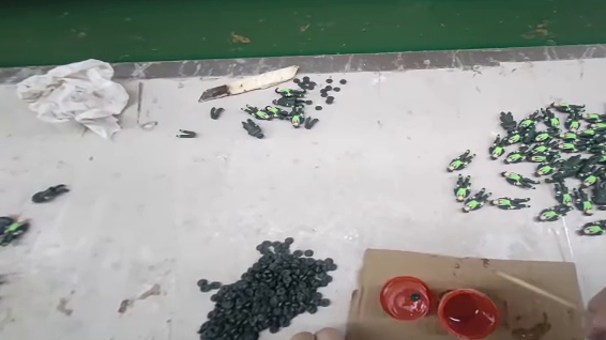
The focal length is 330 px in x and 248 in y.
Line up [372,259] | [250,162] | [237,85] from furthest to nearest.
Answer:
[237,85] → [250,162] → [372,259]

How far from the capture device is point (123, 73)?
395 millimetres

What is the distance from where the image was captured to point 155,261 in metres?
0.303

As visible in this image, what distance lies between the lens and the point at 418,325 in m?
0.236

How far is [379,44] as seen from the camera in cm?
35.7

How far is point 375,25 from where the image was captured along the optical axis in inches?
14.43

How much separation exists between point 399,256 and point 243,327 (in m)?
0.131

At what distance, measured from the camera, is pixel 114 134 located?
364 millimetres

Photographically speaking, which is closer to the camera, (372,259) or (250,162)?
(372,259)

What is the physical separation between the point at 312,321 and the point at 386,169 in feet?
0.546

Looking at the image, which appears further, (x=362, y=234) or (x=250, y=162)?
(x=250, y=162)

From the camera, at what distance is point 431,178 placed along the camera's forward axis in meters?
0.278

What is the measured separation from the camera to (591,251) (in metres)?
0.228

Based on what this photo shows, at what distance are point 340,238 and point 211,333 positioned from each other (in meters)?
0.125

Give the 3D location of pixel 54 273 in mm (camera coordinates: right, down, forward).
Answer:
(-192, 108, 321)

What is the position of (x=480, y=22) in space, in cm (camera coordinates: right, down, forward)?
(20.9, -23.1, 34.7)

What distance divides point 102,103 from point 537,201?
1.382 ft

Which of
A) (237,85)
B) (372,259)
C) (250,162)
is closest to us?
(372,259)

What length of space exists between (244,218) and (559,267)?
25.9 cm

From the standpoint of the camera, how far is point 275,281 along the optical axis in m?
0.267

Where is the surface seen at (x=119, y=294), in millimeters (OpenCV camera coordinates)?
(-136, 126, 299)

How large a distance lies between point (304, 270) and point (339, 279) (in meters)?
0.028
